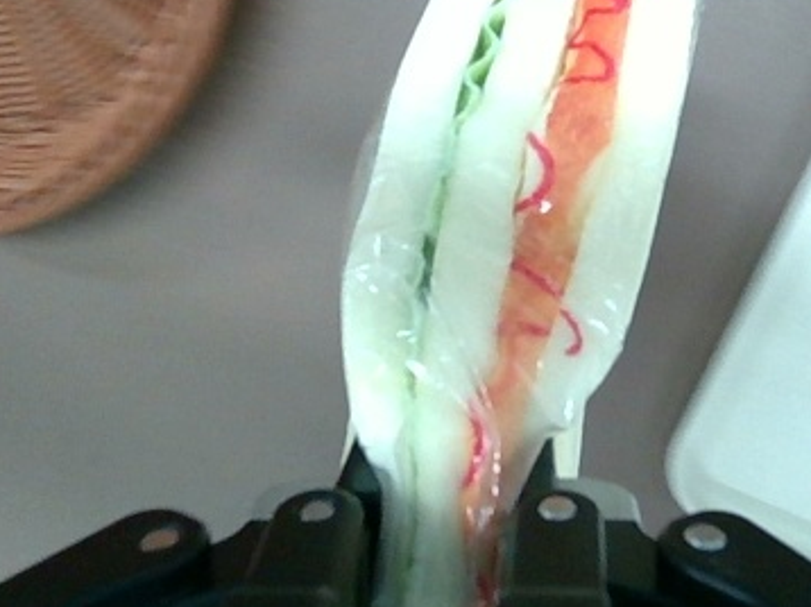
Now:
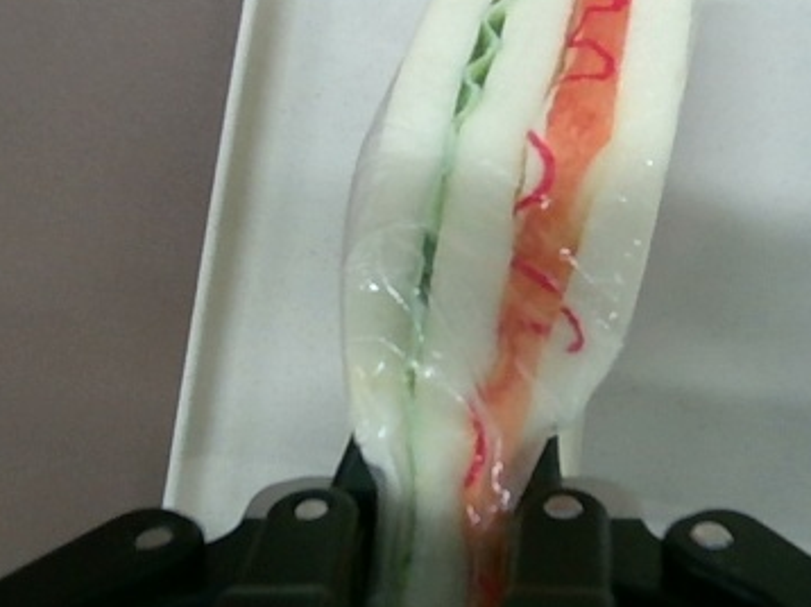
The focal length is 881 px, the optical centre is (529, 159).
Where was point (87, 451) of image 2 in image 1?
[628, 392]
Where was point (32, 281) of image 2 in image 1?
hidden
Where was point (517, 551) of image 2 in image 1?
on the gripper
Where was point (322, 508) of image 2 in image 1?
on the gripper
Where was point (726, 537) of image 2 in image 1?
on the gripper
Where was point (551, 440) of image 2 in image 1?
on the gripper
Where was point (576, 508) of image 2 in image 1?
on the gripper
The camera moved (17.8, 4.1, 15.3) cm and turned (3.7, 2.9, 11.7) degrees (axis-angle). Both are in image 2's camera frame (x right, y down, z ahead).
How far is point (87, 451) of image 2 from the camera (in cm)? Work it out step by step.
Match in image 1: (628, 392)
Lens distortion: small
Without the rotation = (628, 392) rotated by (-3.7, -2.9, -11.7) degrees = (636, 431)
Disparity in x = 636 - 87 = 549 px
Pixels from centre = 636 - 529 = 107 px
Depth = (focal length * move right - pixels from centre * move ahead) / disparity = (881 * 17.8 - 107 * 15.3) / 549 = (15681.8 - 1637.1) / 549 = 14044.7 / 549 = 25.6 cm
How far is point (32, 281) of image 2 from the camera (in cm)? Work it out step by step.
Match in image 1: hidden, so can't triangulate
Depth by eye: about 24.8 cm
